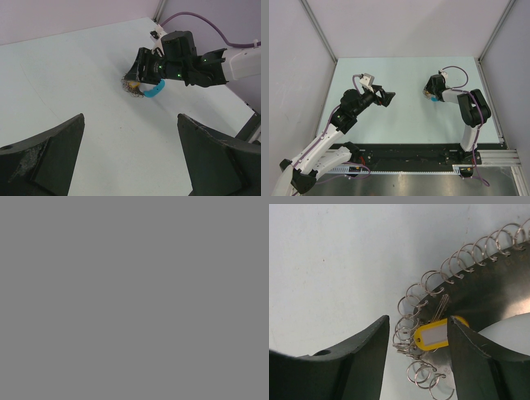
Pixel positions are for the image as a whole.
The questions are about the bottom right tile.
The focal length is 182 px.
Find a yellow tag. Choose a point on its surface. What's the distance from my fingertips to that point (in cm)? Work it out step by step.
Where the fingertips would meet: at (417, 320), depth ~ 14.9 cm
Yellow tag: at (431, 335), depth ~ 16.6 cm
Forward = object depth - fingertip depth = 16.6 - 14.9 = 1.7 cm
Right of the fingertips ~ 1.2 cm
Down from the fingertips ~ 1.6 cm
Distance = sqrt(forward**2 + right**2 + down**2) = sqrt(1.7**2 + 1.2**2 + 1.6**2) = 2.6 cm
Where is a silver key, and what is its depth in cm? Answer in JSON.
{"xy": [441, 308], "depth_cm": 16.1}
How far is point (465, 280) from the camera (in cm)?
15.2
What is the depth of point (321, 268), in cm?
23.2
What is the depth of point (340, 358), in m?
0.066
